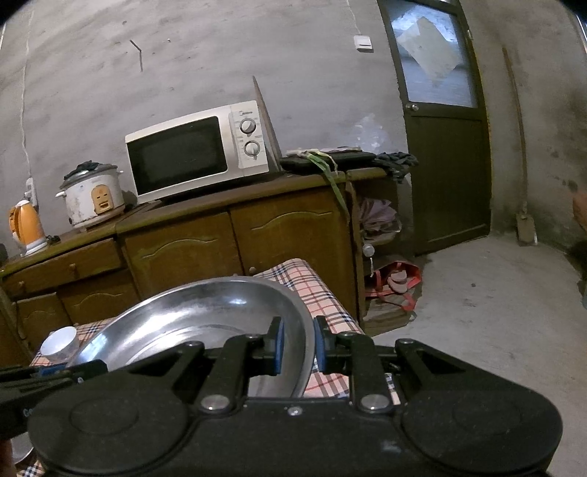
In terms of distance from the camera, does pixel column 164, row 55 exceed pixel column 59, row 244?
Yes.
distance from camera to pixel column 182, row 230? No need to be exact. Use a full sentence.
The depth at pixel column 182, row 230 is 79 cm.
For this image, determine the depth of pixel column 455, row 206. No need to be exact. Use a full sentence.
Pixel column 455, row 206 appears at a camera distance of 163 cm.
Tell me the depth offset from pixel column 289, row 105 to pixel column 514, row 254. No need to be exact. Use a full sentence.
Behind pixel column 289, row 105, at a greater camera distance, sits pixel column 514, row 254, by 28 cm.
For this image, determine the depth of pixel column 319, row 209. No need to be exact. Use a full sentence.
The range from the camera to pixel column 319, row 209 is 86 cm.
